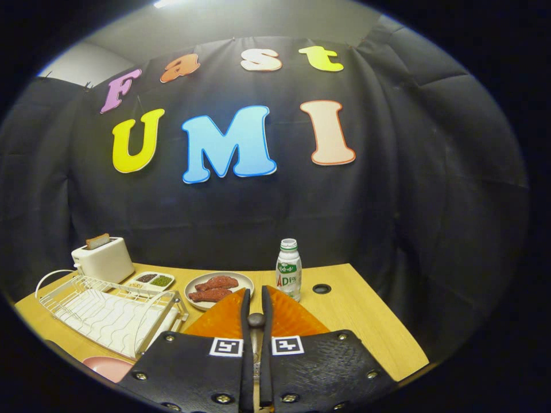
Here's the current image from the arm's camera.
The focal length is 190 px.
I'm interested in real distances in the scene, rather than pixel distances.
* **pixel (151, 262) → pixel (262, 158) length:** 66.4 cm
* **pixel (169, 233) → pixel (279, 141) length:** 56.2 cm
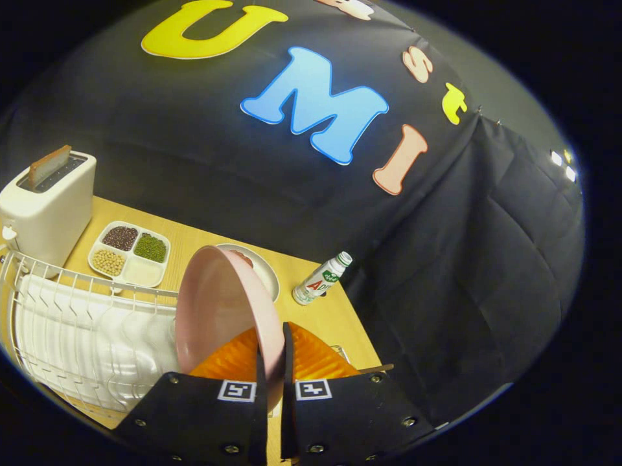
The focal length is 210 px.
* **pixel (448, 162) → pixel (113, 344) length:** 124.1 cm
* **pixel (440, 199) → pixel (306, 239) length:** 65.0 cm
